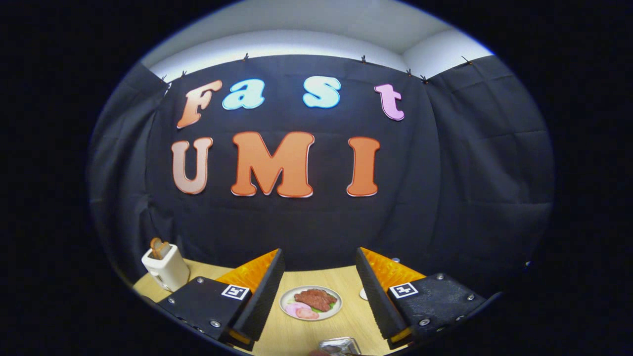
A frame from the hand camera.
Guess how far the white plate at pixel x=285, y=299 is from the lens. Give it in centimeters.
39.5 cm
Guess how far point x=424, y=245 is from the lens. Give it in centimeters.
81.6 cm
Guess how far point x=340, y=218 is from the lens. Give it in centimeters.
70.2 cm
Guess how far point x=362, y=119 is from the lens. Give it in centimeters.
67.8 cm
